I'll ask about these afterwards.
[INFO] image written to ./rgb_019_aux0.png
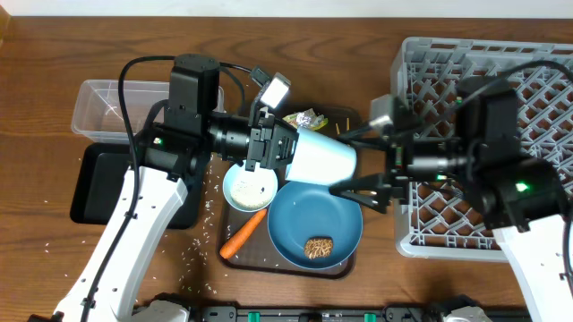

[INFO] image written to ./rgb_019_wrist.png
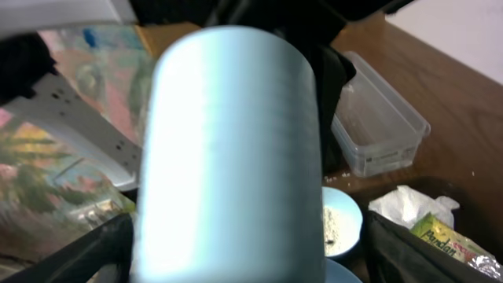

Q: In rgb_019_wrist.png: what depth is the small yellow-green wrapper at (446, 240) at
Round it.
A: 37 cm
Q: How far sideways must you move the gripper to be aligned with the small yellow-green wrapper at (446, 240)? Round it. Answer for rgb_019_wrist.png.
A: 29 cm right
